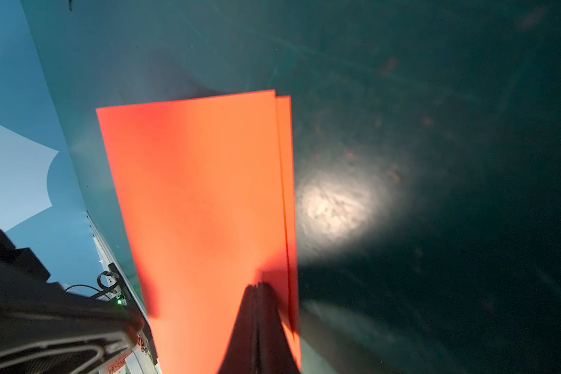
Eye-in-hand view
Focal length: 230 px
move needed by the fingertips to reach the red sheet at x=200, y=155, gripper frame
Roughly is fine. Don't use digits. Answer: left nineteen millimetres, then up fifty-three millimetres, then forward sixteen millimetres
